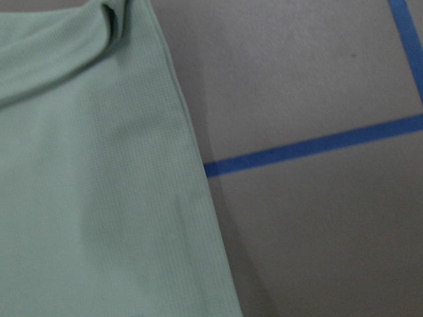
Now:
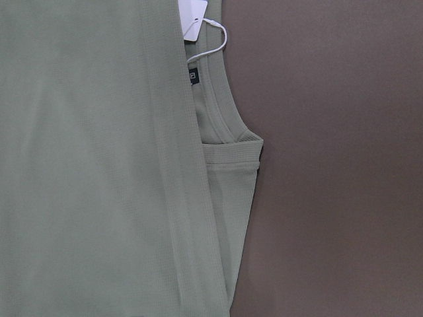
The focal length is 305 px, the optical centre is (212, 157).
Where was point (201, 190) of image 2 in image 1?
out of view
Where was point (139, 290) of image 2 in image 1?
out of view
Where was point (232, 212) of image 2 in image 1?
out of view
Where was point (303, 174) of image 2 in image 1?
out of view
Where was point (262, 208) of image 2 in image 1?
out of view
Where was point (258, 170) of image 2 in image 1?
out of view
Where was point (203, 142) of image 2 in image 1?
out of view
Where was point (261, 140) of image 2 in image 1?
out of view
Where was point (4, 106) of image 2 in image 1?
out of view
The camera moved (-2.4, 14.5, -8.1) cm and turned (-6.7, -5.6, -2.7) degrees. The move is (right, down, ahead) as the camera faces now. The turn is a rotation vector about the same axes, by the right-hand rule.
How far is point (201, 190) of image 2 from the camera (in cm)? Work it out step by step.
Match in image 1: out of view, so can't triangulate
Depth ≈ 28.1 cm
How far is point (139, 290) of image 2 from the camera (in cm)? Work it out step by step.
Match in image 1: out of view, so can't triangulate
Depth ≈ 30.0 cm
